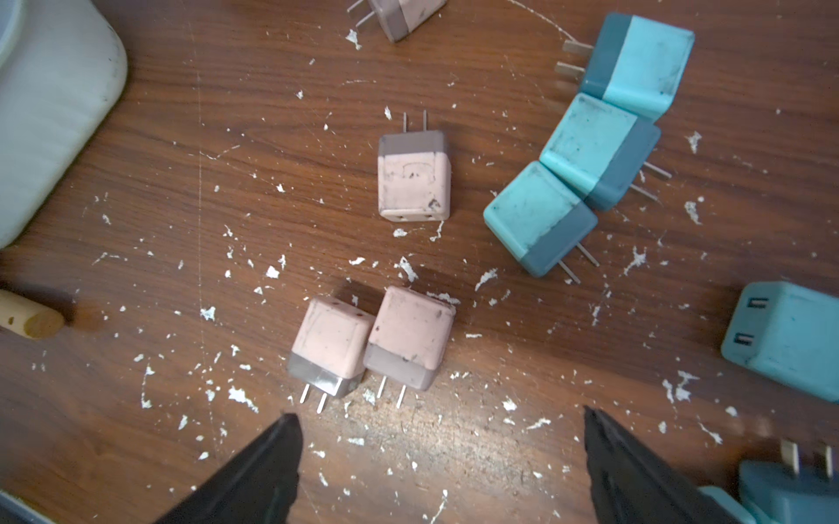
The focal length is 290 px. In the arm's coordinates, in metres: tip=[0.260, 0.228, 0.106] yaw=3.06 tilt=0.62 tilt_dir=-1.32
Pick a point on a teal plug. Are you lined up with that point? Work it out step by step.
Teal plug: at (776, 348)
Where the gripper would land if it went straight down: (464, 369)
Error right in the image ≈ 0.143 m
Error up in the image ≈ 0.021 m
Image right, in the arm's axes = (cos(yaw), sin(yaw)) = (cos(3.06), sin(3.06)) = (-0.997, 0.082)
Image up, in the arm's axes = (-sin(yaw), cos(yaw)) = (-0.082, -0.997)
Move = error right · image right + error up · image up = 0.143 · (-0.997, 0.082) + 0.021 · (-0.082, -0.997) = (-0.144, -0.009) m
Target = tip + move = (0.260, 0.228) + (-0.144, -0.009) = (0.116, 0.219) m
Distance to move = √((-0.144)² + (-0.009)²) = 0.144 m
Lined up (within 0.02 m)? 0.144 ≥ 0.02, so no
